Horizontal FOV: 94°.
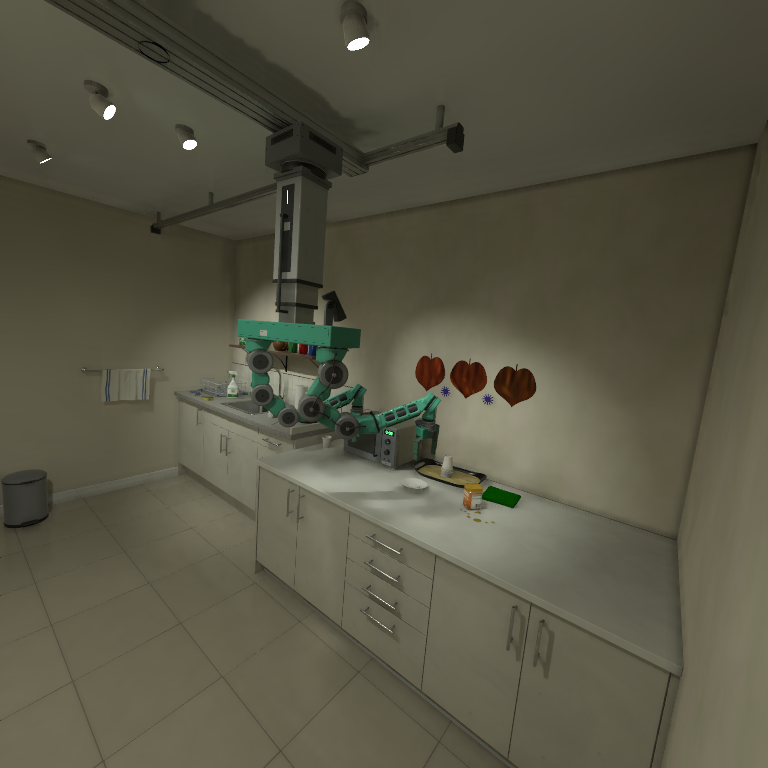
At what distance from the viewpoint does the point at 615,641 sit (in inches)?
42.77

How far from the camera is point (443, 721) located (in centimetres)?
156.1

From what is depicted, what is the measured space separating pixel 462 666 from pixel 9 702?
6.207 ft

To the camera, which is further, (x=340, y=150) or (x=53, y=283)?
(x=53, y=283)

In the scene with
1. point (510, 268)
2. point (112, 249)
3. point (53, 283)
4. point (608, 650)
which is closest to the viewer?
point (608, 650)

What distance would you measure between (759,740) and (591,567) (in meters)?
1.07

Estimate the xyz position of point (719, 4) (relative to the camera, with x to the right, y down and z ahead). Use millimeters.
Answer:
(859, -972, 915)

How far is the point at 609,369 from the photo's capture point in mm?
1825

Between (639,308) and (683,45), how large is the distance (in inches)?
39.38

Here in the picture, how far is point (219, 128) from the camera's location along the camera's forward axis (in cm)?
169.5

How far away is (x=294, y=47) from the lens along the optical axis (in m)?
1.17

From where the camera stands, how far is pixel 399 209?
2564mm

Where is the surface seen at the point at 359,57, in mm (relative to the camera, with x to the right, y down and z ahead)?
(-82, -1087, 1189)

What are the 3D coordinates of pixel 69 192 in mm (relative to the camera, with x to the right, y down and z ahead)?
(-2459, -1497, 2794)

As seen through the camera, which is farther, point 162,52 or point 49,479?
point 49,479

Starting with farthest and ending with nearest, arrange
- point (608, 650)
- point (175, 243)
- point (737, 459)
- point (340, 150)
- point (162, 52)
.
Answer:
1. point (175, 243)
2. point (340, 150)
3. point (608, 650)
4. point (162, 52)
5. point (737, 459)

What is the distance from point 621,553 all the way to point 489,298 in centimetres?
146.5

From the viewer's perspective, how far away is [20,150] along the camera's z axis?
2115 millimetres

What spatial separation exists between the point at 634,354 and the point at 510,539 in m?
1.08

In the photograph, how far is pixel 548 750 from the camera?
1.25 m

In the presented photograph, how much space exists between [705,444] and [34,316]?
425.8 cm

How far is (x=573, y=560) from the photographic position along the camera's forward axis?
4.785ft
